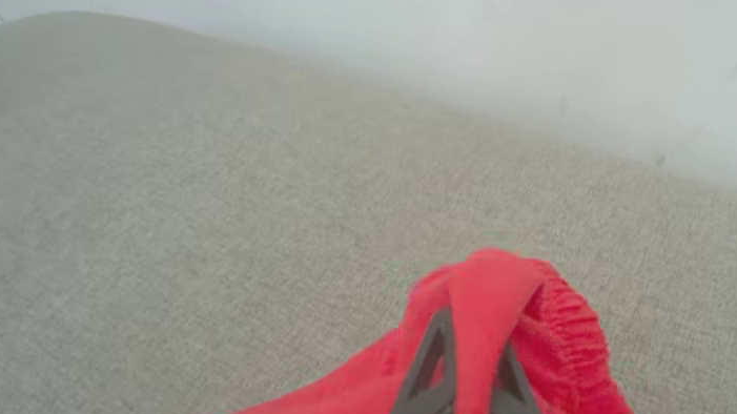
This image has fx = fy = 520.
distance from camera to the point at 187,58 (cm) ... 40.3
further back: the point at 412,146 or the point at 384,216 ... point at 412,146
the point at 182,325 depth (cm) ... 21.4
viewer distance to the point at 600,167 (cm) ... 24.1
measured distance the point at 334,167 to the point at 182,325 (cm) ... 10.3
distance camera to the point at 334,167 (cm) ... 27.1
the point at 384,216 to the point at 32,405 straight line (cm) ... 15.0
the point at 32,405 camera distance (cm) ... 20.4
